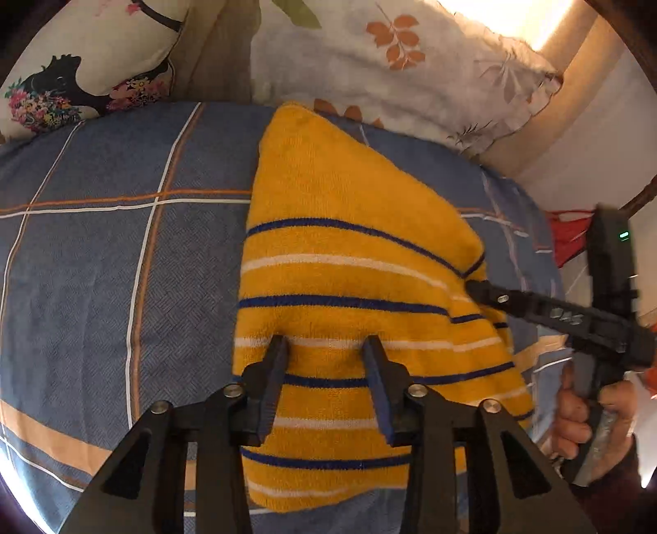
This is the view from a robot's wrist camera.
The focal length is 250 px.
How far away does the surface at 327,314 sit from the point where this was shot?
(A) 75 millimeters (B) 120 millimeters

(B)

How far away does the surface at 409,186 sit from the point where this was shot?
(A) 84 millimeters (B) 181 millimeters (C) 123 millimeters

(B)

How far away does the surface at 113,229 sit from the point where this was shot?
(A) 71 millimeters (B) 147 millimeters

(B)

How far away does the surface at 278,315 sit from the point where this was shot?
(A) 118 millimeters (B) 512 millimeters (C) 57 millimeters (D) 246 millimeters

(A)

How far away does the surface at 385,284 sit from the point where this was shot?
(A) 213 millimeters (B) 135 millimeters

(B)

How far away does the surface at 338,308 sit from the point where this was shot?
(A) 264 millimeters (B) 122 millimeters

(B)

